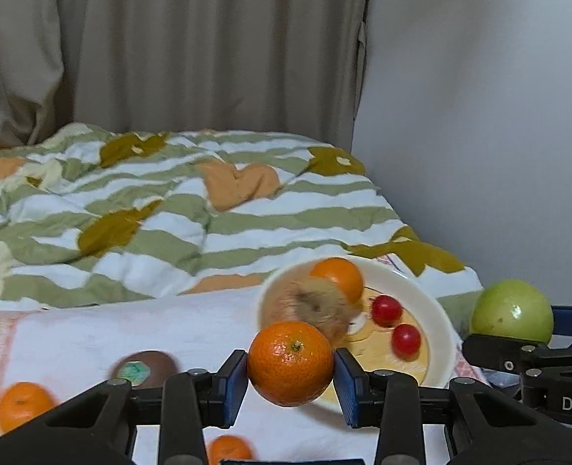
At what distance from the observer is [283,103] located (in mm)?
1467

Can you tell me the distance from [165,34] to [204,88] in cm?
26.6

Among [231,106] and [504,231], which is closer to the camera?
[504,231]

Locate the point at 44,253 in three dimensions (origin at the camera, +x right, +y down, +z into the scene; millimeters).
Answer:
(-499, 30, 644)

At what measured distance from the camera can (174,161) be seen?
1025mm

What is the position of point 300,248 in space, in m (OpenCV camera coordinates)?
(0.027, 0.030, 0.712)

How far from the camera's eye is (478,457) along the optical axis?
0.053 meters

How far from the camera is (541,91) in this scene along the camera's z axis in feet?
1.995

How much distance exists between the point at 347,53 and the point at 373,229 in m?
0.802

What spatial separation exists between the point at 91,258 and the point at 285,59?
1067 mm

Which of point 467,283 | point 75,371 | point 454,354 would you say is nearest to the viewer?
point 75,371

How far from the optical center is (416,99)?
40.48 inches

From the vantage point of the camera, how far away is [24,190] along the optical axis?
2.570 feet

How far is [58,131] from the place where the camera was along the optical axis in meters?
1.166

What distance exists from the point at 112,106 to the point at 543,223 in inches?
55.62

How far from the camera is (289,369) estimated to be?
0.127 meters

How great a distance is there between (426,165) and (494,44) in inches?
16.90

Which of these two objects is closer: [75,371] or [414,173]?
[75,371]

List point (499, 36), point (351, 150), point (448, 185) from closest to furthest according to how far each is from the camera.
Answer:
point (499, 36)
point (448, 185)
point (351, 150)

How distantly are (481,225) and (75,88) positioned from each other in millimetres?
1387

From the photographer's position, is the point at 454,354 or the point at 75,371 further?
the point at 454,354

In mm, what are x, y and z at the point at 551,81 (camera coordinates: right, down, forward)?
(548, -336, 575)

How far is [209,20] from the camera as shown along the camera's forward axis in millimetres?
1136
